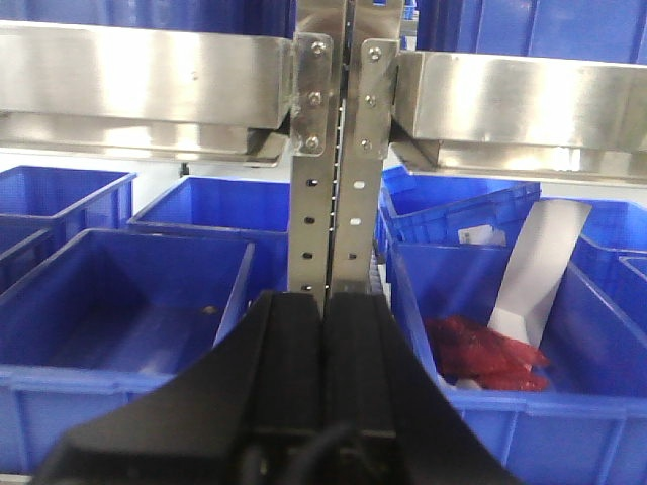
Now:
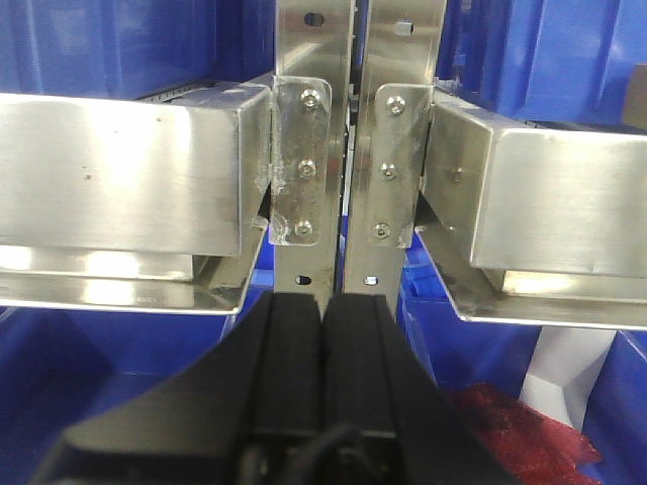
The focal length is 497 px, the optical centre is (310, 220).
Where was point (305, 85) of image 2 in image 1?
[315, 39]
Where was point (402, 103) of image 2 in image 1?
[379, 52]
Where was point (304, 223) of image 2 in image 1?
[313, 139]
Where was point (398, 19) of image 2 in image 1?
out of view
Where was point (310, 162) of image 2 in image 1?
[317, 93]
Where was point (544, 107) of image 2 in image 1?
hidden
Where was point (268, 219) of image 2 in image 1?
[288, 135]
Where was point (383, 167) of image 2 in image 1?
[367, 98]
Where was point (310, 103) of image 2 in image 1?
[318, 51]
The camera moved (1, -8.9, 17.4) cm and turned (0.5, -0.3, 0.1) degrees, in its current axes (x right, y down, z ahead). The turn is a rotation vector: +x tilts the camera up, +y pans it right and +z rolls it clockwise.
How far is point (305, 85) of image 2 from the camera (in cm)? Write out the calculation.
In image 1: (315, 39)
Lens distortion: small
Without the rotation = (315, 39) rotated by (-0.5, 0.3, -0.1) degrees = (317, 44)
Shift in y = 44 - 85 = -41 px
Pixels from centre = 44 - 220 = -176 px
Depth = (focal length * move down - pixels from centre * move ahead) / shift = (497 * (-8.9) - (-176) * 17.4) / (-41) = (-4423.3 - (-3062.4)) / (-41) = -1360.9 / (-41) = 33.2 cm
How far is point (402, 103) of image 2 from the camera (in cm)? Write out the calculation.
In image 1: (379, 52)
Lens distortion: small
Without the rotation = (379, 52) rotated by (-0.5, 0.3, -0.1) degrees = (381, 57)
Shift in y = 57 - 103 = -46 px
Pixels from centre = 57 - 220 = -163 px
Depth = (focal length * move down - pixels from centre * move ahead) / shift = (497 * (-8.9) - (-163) * 17.4) / (-46) = (-4423.3 - (-2836.2)) / (-46) = -1587.1 / (-46) = 34.5 cm
